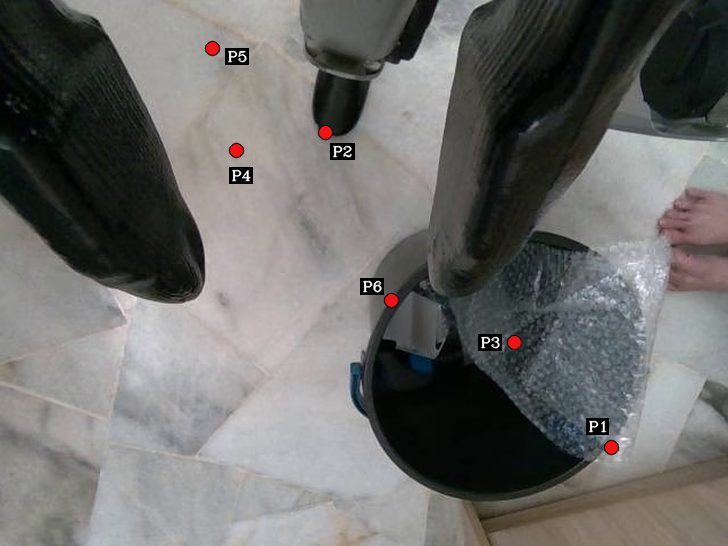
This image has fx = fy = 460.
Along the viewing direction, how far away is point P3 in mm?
528 millimetres
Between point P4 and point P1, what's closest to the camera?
Point P1
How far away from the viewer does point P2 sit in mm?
644 millimetres
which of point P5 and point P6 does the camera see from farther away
Point P5
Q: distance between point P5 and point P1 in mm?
675 millimetres
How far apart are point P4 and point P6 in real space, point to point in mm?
360 millimetres
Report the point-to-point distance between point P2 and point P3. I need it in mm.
376 millimetres
